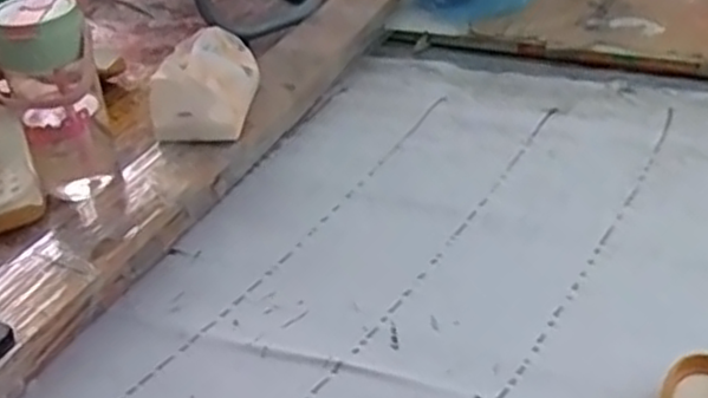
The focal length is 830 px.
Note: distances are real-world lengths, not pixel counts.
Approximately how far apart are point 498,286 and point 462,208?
0.427ft

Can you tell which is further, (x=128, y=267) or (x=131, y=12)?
(x=131, y=12)

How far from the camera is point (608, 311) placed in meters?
0.703

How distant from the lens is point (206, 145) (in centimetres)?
85.4

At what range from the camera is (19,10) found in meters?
0.747

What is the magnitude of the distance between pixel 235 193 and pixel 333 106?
0.218 meters

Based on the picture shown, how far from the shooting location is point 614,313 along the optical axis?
0.699m

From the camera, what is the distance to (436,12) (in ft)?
3.979

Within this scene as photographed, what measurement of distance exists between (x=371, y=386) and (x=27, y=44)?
42.1 centimetres

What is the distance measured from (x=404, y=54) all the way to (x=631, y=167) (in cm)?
38.4

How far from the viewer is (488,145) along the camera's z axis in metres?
0.961

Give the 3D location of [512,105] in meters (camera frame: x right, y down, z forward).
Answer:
(0.192, -0.112, 1.036)

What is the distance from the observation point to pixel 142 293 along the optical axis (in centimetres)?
76.4

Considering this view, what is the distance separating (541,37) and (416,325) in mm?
547

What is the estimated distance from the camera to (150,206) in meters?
0.776

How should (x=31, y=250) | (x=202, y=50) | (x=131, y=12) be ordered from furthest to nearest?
1. (x=131, y=12)
2. (x=202, y=50)
3. (x=31, y=250)

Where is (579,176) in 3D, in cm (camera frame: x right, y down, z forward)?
(23.6, -2.2, 89.1)

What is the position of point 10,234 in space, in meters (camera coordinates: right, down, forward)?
(-0.320, 0.033, 0.754)

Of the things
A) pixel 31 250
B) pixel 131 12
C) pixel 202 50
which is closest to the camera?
pixel 31 250

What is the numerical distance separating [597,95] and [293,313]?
511 millimetres

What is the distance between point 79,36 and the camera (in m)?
0.742

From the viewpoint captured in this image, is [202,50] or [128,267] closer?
[128,267]
